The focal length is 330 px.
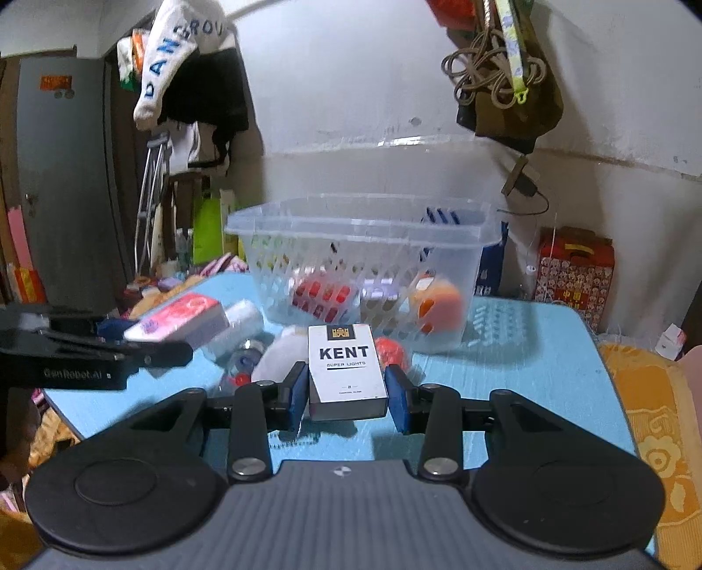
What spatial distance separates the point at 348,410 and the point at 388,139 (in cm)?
103.3

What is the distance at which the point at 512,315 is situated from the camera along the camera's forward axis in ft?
1.183

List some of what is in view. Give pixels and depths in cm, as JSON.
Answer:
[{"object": "tissue pack", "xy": [176, 320], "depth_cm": 20.8}, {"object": "white KENT cigarette box", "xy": [347, 371], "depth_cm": 14.0}, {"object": "basket", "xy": [364, 259], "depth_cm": 28.4}]

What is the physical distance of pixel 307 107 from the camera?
1.056 metres

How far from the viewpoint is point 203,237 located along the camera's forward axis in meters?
1.176

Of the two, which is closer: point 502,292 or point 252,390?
point 252,390

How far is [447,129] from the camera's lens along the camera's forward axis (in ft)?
2.941

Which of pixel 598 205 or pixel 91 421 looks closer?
pixel 91 421

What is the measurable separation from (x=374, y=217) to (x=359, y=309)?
176mm

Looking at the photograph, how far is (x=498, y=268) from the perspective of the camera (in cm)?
87.0

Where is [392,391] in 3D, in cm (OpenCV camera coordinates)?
(1.7, 3.8, 12.2)

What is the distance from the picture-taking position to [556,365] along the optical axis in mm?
263

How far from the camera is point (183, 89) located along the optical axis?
2.799 ft

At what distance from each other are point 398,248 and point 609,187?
92.9cm

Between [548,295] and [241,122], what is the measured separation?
1256 millimetres

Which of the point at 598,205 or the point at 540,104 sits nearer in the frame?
the point at 540,104

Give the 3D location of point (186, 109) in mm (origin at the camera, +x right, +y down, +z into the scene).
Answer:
(-558, -635, 903)

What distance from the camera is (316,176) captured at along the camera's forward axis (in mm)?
1146
